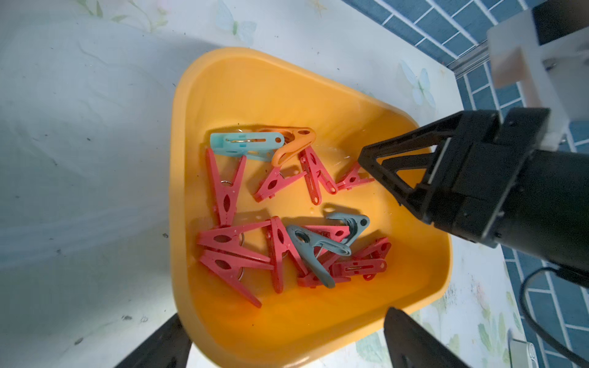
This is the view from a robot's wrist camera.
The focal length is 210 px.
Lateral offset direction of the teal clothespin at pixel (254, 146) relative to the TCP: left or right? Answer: Left.
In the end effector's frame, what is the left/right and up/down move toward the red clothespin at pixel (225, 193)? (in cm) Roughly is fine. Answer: 5 cm left and 2 cm up.
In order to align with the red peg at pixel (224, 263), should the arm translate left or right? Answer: Left.
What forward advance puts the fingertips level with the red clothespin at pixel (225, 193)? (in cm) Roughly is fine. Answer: ~8 cm.
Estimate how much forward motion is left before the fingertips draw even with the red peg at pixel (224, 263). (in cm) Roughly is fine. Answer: ~5 cm.
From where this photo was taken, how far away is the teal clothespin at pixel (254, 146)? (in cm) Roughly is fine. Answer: ~17 cm.
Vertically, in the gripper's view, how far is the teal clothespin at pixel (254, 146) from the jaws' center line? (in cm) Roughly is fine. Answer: 5 cm up.
